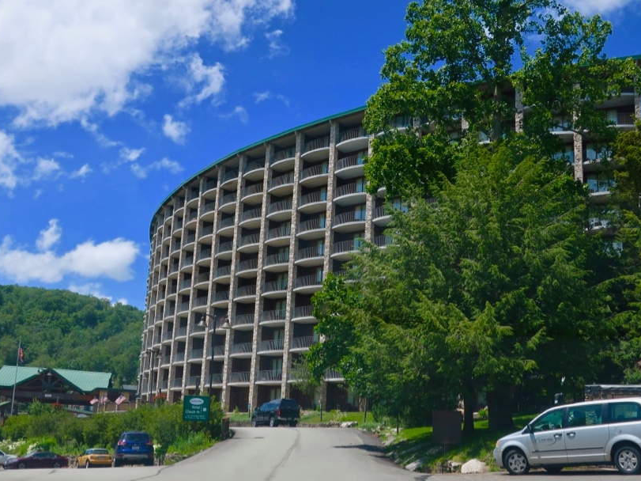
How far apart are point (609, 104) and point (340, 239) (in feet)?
78.2

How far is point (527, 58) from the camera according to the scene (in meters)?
31.1

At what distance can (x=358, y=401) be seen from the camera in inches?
2190

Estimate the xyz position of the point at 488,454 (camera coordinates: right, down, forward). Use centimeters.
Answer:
(473, 604, 2038)

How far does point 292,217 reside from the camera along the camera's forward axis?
213 feet

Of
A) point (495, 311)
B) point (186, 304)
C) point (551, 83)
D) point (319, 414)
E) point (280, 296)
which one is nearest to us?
point (495, 311)

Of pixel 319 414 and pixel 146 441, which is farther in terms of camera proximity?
pixel 319 414

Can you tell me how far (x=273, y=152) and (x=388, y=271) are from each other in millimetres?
45300

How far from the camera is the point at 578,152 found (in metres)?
51.4

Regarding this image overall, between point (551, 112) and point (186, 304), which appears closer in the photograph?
point (551, 112)

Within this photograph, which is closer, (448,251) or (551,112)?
(448,251)

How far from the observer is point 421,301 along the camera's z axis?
2266 cm

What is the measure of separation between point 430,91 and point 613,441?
18.5m

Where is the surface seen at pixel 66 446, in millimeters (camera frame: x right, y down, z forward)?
(-16185, 13134, 46021)

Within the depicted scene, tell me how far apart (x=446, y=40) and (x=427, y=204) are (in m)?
9.10

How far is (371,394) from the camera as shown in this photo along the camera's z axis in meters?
28.3

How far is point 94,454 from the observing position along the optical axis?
120 ft

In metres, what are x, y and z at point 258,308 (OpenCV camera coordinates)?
(-5.58, 6.19, 65.31)

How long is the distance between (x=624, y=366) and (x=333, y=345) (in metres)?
12.6

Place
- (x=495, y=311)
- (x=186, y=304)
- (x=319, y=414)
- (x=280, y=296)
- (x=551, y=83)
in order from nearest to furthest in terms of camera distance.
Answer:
(x=495, y=311), (x=551, y=83), (x=319, y=414), (x=280, y=296), (x=186, y=304)

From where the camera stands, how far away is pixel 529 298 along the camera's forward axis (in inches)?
873

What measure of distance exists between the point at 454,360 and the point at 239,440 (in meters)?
14.3

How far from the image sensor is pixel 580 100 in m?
34.7
